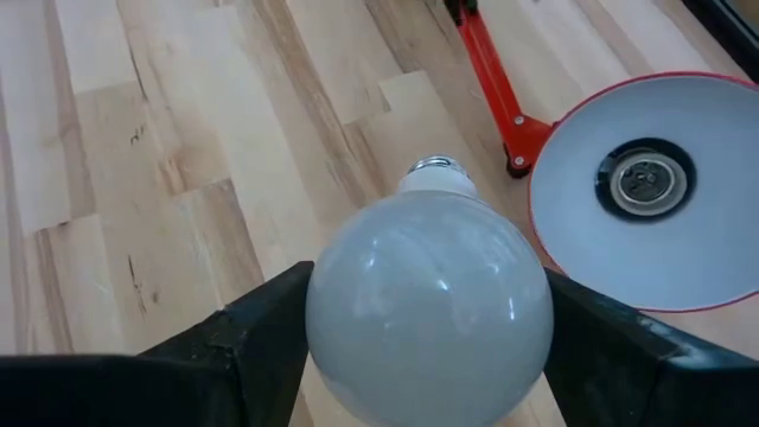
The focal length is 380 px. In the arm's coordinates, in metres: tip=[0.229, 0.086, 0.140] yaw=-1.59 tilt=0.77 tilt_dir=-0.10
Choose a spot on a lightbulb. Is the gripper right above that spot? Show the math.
Lightbulb: at (431, 310)
Spot straight below the gripper: (424, 282)
Error right in the image ≈ -0.004 m
Error up in the image ≈ -0.012 m
Image right, in the arm's axes = (cos(yaw), sin(yaw)) = (cos(-1.59), sin(-1.59)) = (-0.019, -1.000)
Image up, in the arm's axes = (-sin(yaw), cos(yaw)) = (1.000, -0.019)
Move = error right × image right + error up × image up = -0.004 × (-0.019, -1.000) + (-0.012) × (1.000, -0.019) = (-0.012, 0.004) m
Target = tip + move = (0.229, 0.086) + (-0.012, 0.004) = (0.217, 0.090) m
Distance to move = √((-0.012)² + 0.004²) = 0.013 m
Lined up (within 0.02 m)? 0.013 < 0.02, so yes
